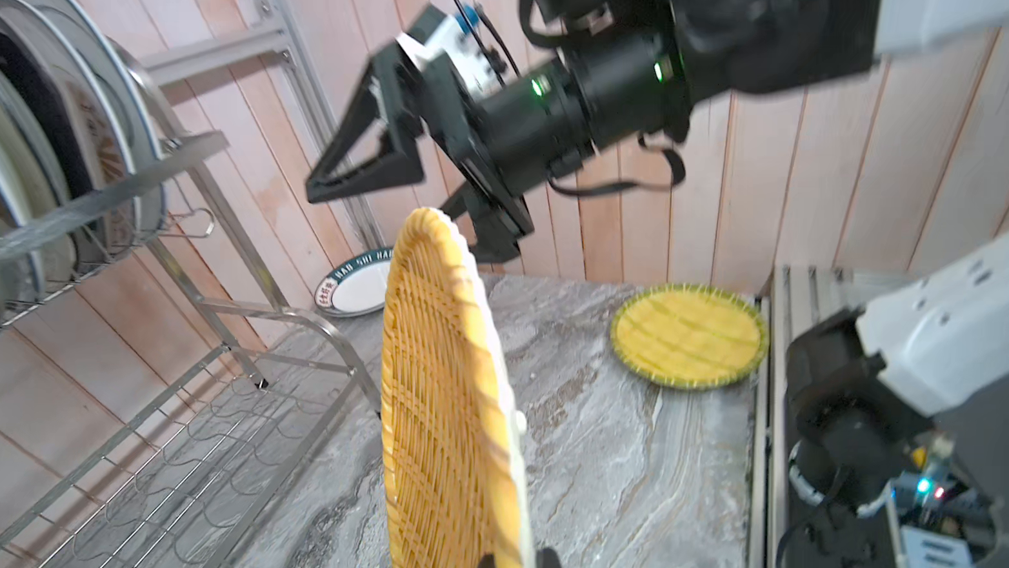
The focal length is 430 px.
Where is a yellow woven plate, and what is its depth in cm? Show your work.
Pixel: (686, 330)
Edges: (611, 336), (766, 336)
Size in the image = 766 − 611 = 155 px
Real size ≈ 18.1 cm
Depth = focal length × real size / size in the image = 430 × 18.1 / 155 = 50.2 cm
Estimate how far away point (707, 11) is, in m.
0.19
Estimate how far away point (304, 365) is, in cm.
63.3
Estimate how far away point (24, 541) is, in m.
0.48
